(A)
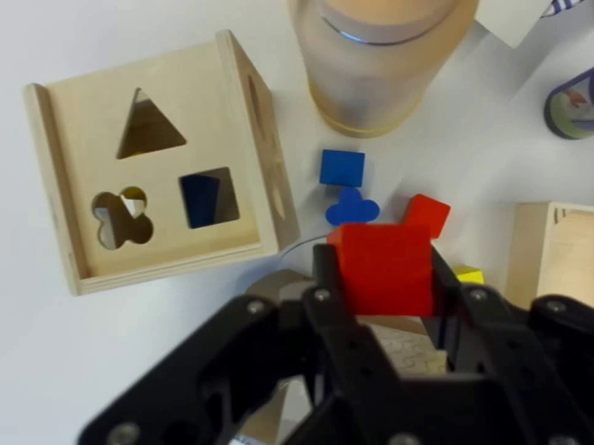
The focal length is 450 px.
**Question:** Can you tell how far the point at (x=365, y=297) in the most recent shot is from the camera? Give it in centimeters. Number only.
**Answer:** 14.8

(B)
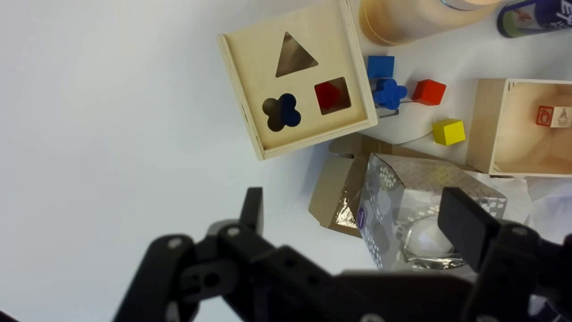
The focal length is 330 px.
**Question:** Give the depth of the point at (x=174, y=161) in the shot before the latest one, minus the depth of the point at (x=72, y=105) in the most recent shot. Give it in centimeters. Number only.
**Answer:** -20.0

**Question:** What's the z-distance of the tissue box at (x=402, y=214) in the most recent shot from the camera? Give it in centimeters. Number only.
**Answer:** 32.3

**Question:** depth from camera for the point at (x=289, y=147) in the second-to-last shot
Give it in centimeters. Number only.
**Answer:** 41.2

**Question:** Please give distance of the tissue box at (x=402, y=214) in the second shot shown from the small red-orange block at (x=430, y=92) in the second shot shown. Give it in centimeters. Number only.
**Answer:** 22.1

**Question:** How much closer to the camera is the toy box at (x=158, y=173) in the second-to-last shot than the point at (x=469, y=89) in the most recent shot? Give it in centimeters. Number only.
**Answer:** 20.1

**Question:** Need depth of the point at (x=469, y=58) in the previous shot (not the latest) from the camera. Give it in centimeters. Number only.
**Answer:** 39.6

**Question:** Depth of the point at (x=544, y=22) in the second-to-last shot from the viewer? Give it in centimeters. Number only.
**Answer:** 38.9

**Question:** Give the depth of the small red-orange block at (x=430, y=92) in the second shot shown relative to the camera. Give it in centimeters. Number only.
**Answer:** 45.9

